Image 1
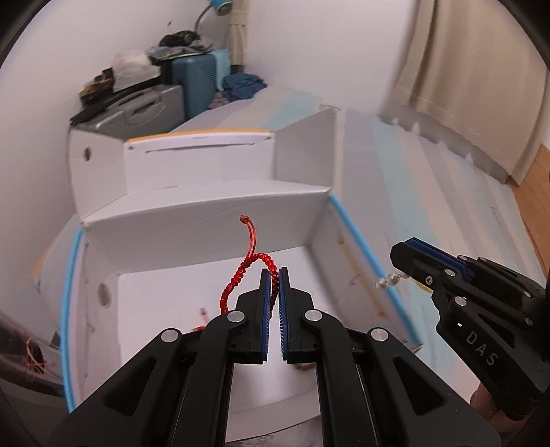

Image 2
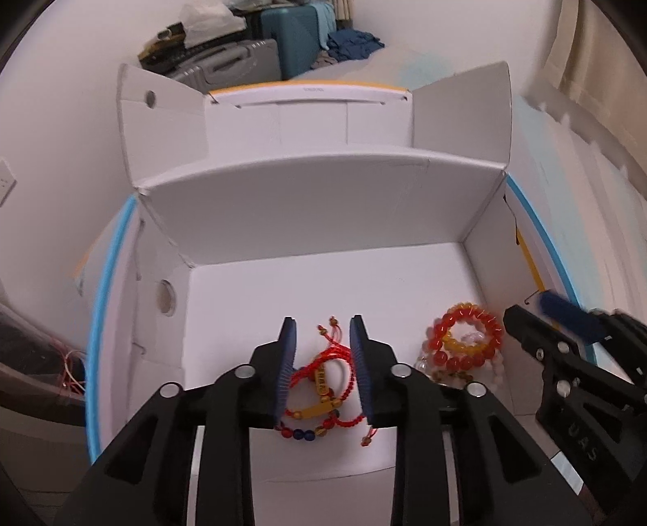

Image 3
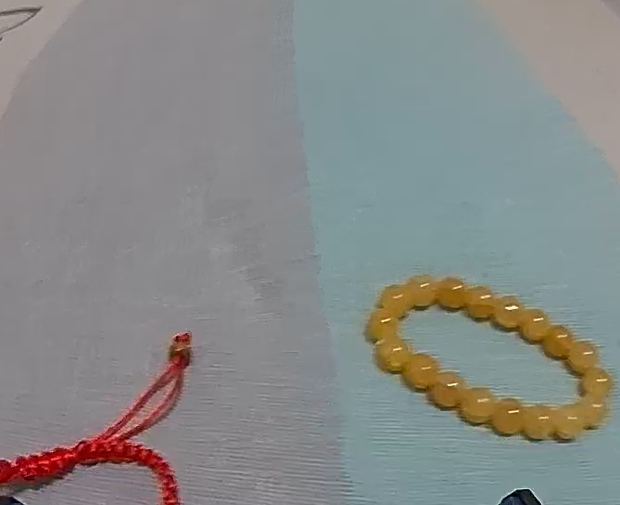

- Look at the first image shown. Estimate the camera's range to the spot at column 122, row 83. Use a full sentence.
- The camera sees the spot at column 122, row 83 at a depth of 0.464 m.
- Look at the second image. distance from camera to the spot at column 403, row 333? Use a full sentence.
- From where the picture was taken, the spot at column 403, row 333 is about 0.227 m away.
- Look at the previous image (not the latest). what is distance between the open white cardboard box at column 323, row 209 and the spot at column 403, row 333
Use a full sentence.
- The 3D distance between the open white cardboard box at column 323, row 209 and the spot at column 403, row 333 comes to 0.138 m.
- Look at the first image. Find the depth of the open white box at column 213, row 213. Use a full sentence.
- The open white box at column 213, row 213 appears at a camera distance of 0.250 m.
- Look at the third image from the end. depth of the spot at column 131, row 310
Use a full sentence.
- From the lens, the spot at column 131, row 310 is about 0.238 m away.
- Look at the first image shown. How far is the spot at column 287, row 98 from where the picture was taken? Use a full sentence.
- Measured from the camera, the spot at column 287, row 98 is 0.940 m away.
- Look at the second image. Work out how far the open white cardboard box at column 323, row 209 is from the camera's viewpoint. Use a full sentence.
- Measured from the camera, the open white cardboard box at column 323, row 209 is 0.217 m away.
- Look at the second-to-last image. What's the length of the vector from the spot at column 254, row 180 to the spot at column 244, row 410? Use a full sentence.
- The direct distance between the spot at column 254, row 180 and the spot at column 244, row 410 works out to 0.160 m.
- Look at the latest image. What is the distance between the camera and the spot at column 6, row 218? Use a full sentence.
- The camera is separated from the spot at column 6, row 218 by 0.199 m.
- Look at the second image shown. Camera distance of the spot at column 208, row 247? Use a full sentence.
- The camera is separated from the spot at column 208, row 247 by 0.235 m.
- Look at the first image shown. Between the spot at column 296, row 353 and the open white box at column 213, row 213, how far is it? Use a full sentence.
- The estimated distance from the spot at column 296, row 353 to the open white box at column 213, row 213 is 0.213 m.
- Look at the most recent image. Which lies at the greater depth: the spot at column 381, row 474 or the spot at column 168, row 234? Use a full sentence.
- Looking at the spot at column 381, row 474 and the spot at column 168, row 234, the one further back is the spot at column 168, row 234.
